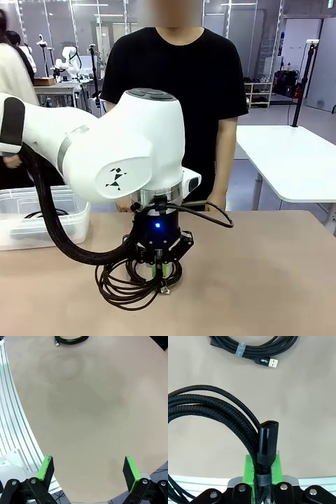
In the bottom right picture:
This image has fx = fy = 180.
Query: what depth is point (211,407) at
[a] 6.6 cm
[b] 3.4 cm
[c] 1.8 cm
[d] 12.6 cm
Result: [d]
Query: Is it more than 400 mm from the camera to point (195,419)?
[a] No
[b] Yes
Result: [a]
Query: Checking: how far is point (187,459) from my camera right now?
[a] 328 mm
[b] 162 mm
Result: [a]
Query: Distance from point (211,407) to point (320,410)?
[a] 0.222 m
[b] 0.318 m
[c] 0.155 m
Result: [a]
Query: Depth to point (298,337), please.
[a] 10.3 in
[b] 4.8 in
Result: [a]
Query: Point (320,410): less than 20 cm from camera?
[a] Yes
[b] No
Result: [b]
